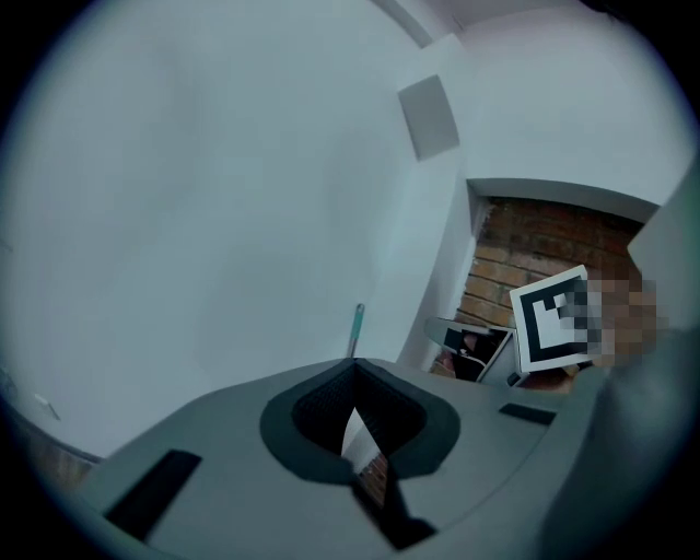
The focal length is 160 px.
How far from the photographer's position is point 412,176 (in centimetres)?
43.9

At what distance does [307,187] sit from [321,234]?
0.100m

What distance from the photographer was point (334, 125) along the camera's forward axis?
28.2 cm

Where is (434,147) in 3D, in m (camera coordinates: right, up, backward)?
(0.243, 0.382, -0.372)

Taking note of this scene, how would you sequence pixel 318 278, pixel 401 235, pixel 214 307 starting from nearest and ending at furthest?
pixel 214 307 → pixel 318 278 → pixel 401 235

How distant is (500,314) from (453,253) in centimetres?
21.6

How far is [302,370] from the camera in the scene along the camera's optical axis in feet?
0.278

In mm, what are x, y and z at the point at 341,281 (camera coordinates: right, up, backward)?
(-22, -7, -401)

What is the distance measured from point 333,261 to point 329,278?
0.039 meters

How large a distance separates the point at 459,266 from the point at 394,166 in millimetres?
340

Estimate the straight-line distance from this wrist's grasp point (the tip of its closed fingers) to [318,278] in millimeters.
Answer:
273

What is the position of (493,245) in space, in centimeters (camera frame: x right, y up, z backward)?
(42.6, 9.9, -39.7)

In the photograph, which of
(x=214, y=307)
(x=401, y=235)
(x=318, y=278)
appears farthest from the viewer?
(x=401, y=235)

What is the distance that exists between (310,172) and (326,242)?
0.492ft

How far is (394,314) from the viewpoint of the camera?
405 millimetres

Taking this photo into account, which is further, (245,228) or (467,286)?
(467,286)

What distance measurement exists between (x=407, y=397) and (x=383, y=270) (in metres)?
0.415

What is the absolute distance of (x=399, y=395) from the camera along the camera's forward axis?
6.5 centimetres

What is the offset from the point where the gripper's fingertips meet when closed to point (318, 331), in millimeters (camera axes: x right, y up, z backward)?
(-89, -82, -291)

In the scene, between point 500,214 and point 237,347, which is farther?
point 500,214

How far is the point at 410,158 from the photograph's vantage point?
0.421 m

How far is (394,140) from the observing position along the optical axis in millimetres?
374

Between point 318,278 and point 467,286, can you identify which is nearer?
point 318,278

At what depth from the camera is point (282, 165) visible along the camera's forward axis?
0.857 ft

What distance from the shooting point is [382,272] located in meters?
0.464

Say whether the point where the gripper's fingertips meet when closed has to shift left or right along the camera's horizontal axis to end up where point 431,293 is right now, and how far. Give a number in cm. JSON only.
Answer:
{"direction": "right", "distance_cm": 18.7}

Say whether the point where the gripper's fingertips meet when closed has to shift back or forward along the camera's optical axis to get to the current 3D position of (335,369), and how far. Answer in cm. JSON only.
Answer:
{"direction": "back", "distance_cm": 2.1}
